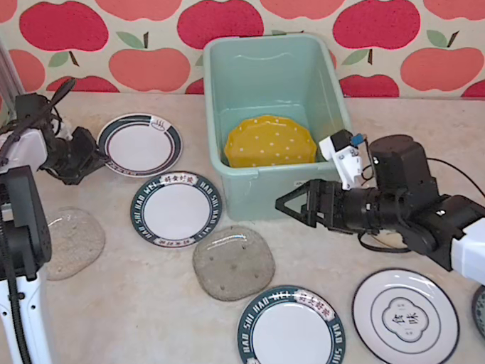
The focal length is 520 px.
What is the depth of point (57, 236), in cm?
100.4
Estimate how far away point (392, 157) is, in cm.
64.2
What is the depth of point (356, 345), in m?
0.87
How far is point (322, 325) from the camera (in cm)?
88.6
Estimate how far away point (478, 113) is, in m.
1.22
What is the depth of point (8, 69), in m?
1.19
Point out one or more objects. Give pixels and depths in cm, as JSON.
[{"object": "yellow polka dot plate", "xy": [257, 142], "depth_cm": 114.1}, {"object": "large green rim lettered plate", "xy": [291, 339], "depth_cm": 87.1}, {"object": "small green rim lettered plate", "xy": [179, 207], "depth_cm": 103.9}, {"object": "white plate black line pattern", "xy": [404, 318], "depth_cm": 89.5}, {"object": "grey clear glass plate", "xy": [232, 261], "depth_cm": 97.4}]
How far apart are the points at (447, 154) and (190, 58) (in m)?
0.61
